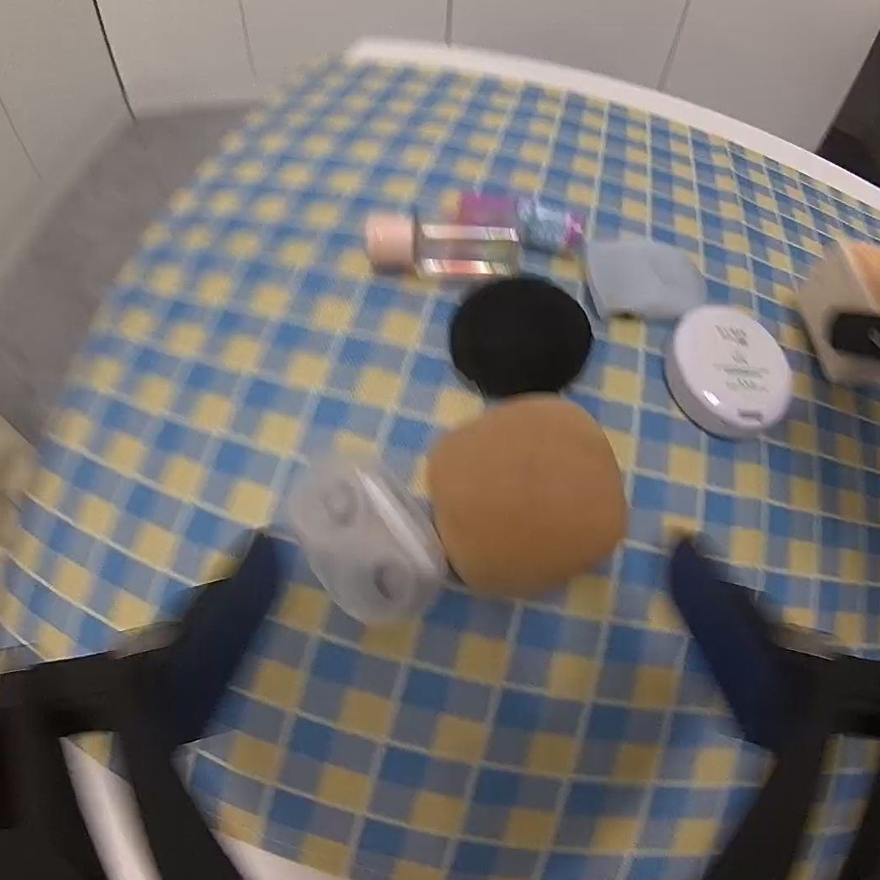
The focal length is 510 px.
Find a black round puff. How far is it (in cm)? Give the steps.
Pixel: (522, 335)
Edge pixels: (450, 356), (589, 320)
Apparent span = sqrt((589 - 450)**2 + (356 - 320)**2) = 144 px
Actual span ~ 5.4 cm
Distance from the camera = focal length * actual span / apparent span = 510 * 5.4 / 144 = 19.1 cm
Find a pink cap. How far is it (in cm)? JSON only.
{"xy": [390, 243], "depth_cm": 19.0}
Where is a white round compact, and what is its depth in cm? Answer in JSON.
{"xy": [730, 371], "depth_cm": 17.7}
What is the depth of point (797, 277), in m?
0.23
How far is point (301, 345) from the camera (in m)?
0.19
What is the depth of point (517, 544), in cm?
13.1
